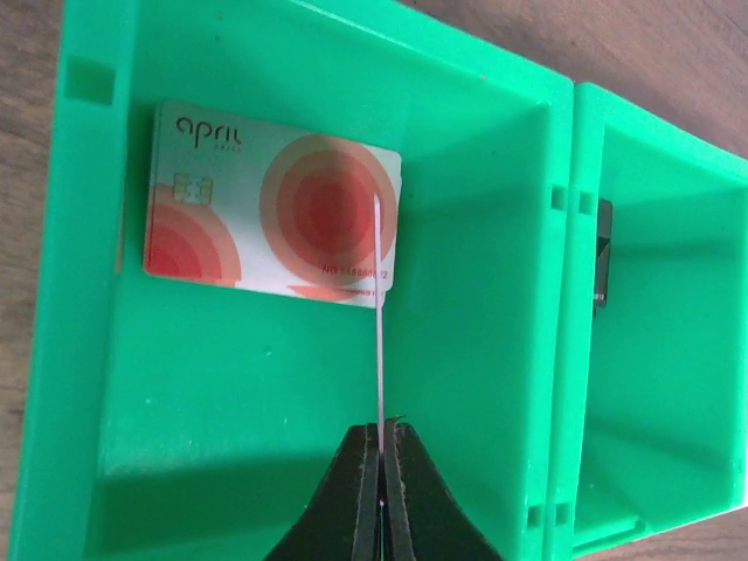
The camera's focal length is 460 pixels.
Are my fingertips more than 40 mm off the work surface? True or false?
True
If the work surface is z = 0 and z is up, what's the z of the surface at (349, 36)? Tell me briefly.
Its height is 61 mm.
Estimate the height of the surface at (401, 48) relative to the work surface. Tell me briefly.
Its height is 64 mm.
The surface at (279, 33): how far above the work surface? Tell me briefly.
Its height is 52 mm.
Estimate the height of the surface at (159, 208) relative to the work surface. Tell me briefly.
Its height is 0 mm.
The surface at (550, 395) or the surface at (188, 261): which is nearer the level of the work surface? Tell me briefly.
It's the surface at (188, 261).
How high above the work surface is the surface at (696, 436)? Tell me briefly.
Its height is 59 mm.
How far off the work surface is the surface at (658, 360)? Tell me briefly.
It's 41 mm up.
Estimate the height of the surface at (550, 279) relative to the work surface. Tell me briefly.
Its height is 68 mm.
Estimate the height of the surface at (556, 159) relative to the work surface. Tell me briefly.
Its height is 68 mm.
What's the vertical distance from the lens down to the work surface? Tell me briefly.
It's 149 mm up.
